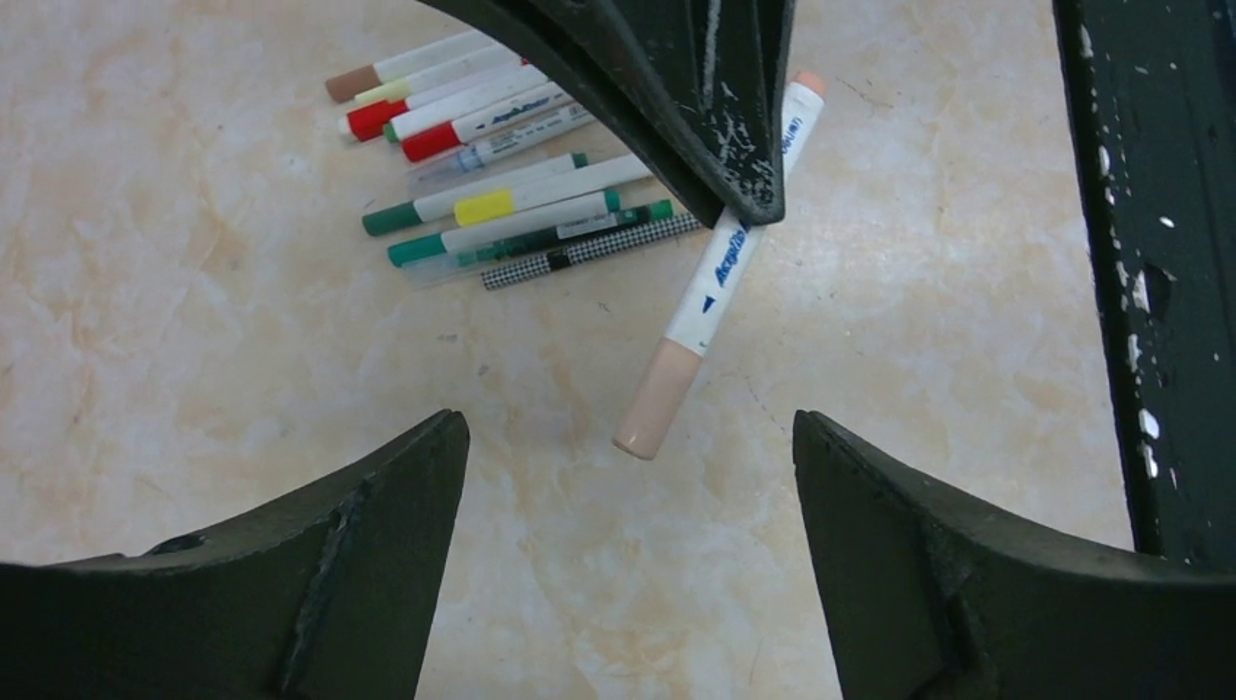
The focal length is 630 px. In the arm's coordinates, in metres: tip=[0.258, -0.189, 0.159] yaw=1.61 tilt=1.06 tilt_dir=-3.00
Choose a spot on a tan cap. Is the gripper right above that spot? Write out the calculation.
Tan cap: at (675, 363)
Where the gripper would land: (635, 433)
Gap right in the picture ≈ 0.011 m
Gap up in the picture ≈ 0.018 m
Picture right, in the arm's axes = (cos(yaw), sin(yaw)) = (cos(1.61), sin(1.61)) = (-0.039, 0.999)
Picture up, in the arm's axes = (-sin(yaw), cos(yaw)) = (-0.999, -0.039)
Move = gap right × picture right + gap up × picture up = 0.011 × (-0.039, 0.999) + 0.018 × (-0.999, -0.039) = (-0.018, 0.010) m
New position = tip + move = (0.258, -0.189) + (-0.018, 0.010) = (0.240, -0.179) m
Distance to move = √((-0.018)² + 0.010²) = 0.021 m
Lined up (within 0.02 m)? 0.021 ≥ 0.02, so no
